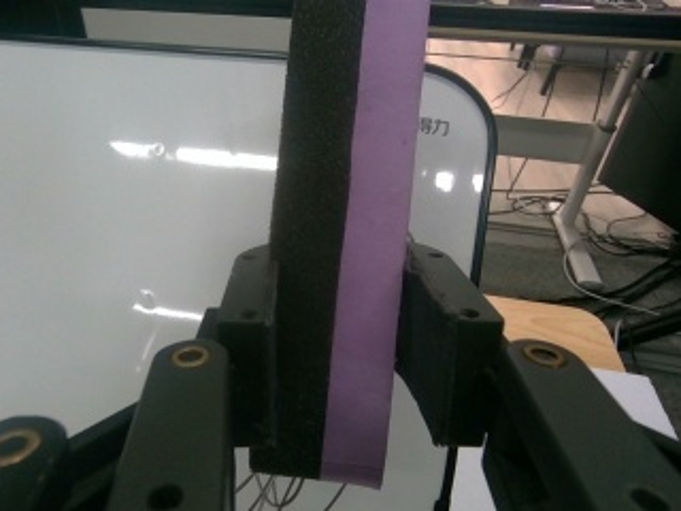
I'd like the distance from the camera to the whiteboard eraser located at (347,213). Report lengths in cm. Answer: 9.6
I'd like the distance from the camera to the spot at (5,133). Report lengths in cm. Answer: 17.8
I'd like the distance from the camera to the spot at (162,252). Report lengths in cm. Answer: 17.4
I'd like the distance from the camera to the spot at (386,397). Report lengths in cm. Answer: 9.7
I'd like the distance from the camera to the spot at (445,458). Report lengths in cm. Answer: 15.9
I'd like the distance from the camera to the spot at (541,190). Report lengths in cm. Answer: 201.8
